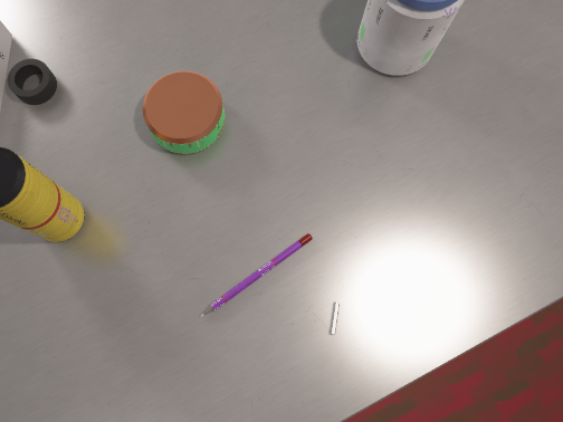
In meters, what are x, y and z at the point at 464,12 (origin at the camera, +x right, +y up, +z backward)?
(0.212, 0.232, -0.566)

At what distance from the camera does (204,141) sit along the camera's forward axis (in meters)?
0.49

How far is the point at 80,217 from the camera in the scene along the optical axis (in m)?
0.47

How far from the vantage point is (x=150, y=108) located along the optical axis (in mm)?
483

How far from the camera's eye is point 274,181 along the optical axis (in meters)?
0.50

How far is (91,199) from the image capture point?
49.1cm

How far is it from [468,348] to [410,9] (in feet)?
1.07

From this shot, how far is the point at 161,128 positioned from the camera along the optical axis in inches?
18.80

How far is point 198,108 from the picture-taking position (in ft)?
1.59

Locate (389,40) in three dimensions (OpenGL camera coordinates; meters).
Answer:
(0.108, 0.172, -0.484)

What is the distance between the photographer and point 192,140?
478mm

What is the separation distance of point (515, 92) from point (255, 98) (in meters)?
0.29

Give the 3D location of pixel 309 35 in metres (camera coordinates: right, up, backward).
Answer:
(0.032, 0.205, -0.553)

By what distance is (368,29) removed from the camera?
500 millimetres

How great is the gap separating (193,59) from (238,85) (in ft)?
0.20
